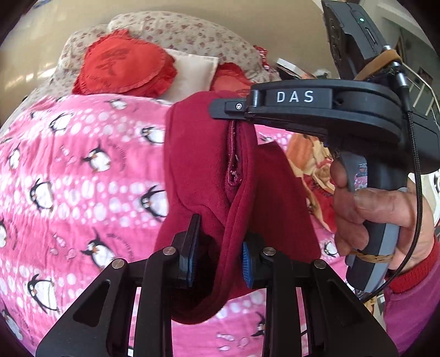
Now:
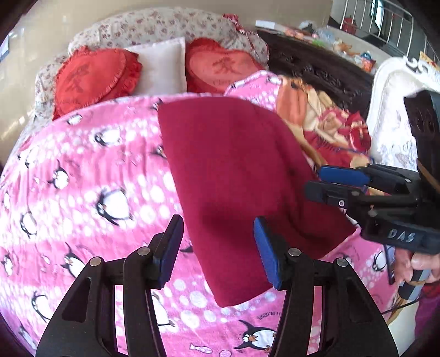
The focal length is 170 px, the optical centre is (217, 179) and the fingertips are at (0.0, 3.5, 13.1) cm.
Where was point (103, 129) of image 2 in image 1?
[150, 126]
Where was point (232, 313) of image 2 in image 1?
[251, 306]
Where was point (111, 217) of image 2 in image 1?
[156, 213]
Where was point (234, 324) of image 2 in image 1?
[253, 315]
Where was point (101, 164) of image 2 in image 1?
[151, 160]
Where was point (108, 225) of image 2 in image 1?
[150, 220]
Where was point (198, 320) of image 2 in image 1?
[226, 311]
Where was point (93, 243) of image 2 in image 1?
[129, 234]
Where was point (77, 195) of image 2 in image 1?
[122, 183]
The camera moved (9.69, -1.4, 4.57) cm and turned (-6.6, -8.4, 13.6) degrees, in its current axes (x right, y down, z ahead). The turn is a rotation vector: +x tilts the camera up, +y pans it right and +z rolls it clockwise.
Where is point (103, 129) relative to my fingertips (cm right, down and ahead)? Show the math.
Same point in image 1: (150, 126)
Lens distortion: too large to triangulate
Depth by eye ≈ 24.3 cm
Right of the camera ≈ -20.3 cm
Down from the camera ≈ -9.0 cm
Offset = (right, down, depth) - fingertips = (-20.3, -9.0, 24.3) - (0.0, 3.5, 13.1) = (-20.3, -12.5, 11.2) cm
Is that point where the fingertips would close? no
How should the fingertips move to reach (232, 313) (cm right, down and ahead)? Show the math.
Same point in image 1: (251, 306)
Lens distortion: too large to triangulate
Depth by eye ≈ 14.7 cm
Right of the camera ≈ 1.7 cm
Down from the camera ≈ 15.1 cm
Offset = (right, down, depth) - fingertips = (1.7, 15.1, 14.7) - (0.0, 3.5, 13.1) = (1.7, 11.6, 1.6) cm
Is that point where the fingertips would close? no
